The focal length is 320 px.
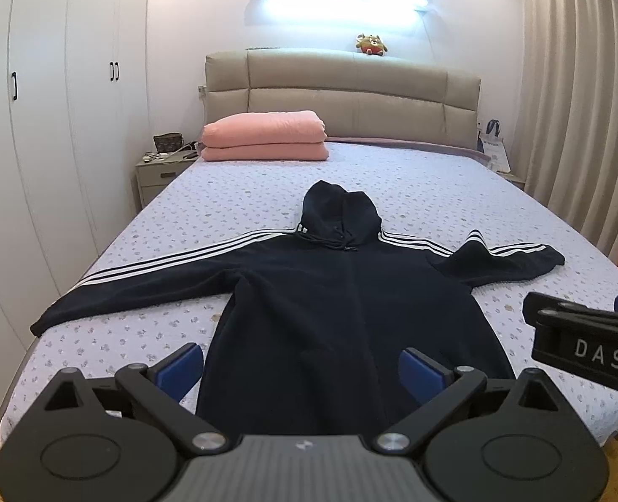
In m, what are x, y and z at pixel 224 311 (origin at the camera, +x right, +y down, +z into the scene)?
(-0.143, 0.100, 0.511)

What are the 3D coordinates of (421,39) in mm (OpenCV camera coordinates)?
(828, -1592, 1847)

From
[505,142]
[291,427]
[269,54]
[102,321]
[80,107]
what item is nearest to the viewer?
[291,427]

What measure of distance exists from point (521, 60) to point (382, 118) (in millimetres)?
1504

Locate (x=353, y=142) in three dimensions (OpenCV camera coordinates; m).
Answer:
(0.289, -0.702, 1.951)

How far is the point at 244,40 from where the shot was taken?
1806 mm

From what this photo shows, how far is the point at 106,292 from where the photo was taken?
54.3 cm

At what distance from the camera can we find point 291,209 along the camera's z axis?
93.5 centimetres

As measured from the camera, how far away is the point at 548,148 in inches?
65.83

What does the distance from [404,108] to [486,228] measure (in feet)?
4.383

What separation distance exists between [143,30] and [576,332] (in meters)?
2.548

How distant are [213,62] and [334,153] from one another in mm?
1022

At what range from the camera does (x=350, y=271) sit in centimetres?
63.9

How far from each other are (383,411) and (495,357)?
211 mm

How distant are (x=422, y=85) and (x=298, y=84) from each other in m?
0.851

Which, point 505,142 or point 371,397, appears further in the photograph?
point 505,142

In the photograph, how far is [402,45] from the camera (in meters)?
1.876

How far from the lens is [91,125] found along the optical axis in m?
1.257

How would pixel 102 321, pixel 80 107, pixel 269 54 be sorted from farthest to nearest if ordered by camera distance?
pixel 269 54 > pixel 80 107 > pixel 102 321

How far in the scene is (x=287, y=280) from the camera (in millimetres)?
591

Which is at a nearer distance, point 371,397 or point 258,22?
point 371,397

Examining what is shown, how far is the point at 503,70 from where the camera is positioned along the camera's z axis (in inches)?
74.91
